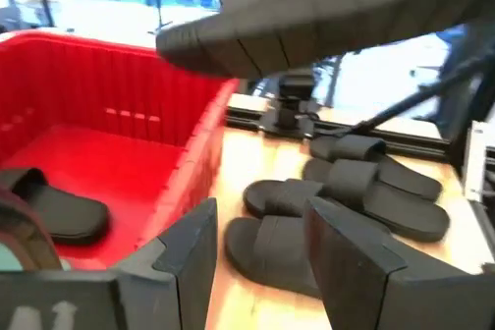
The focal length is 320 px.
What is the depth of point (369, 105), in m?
2.700
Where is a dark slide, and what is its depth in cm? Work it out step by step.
Position in the image: (413, 217)
Opposite edges: (259, 181), (441, 208)
Span in the image = √((441 − 259)² + (208 − 181)²) = 184 px
Physical span ≈ 30.6 cm
Depth = focal length × physical span / span in the image = 320 × 30.6 / 184 = 53.2 cm
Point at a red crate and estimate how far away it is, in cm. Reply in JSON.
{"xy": [71, 105], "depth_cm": 68.1}
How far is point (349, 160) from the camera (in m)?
0.595
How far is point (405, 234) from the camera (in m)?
0.502
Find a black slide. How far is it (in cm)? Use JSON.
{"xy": [73, 216], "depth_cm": 48.0}
